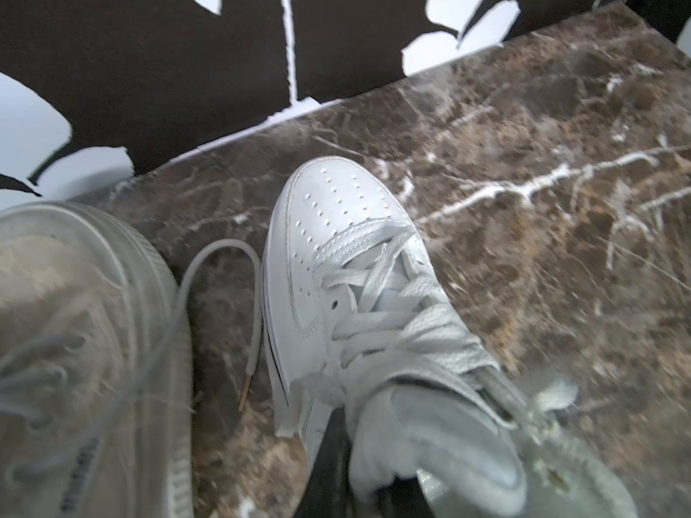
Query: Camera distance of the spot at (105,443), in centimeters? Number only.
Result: 12.6
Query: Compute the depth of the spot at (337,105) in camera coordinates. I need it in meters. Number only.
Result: 0.269
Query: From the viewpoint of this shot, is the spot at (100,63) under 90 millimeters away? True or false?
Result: false
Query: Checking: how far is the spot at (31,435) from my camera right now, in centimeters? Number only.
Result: 11.4
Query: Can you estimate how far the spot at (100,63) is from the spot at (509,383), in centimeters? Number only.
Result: 26.5
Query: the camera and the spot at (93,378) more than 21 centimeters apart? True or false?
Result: false
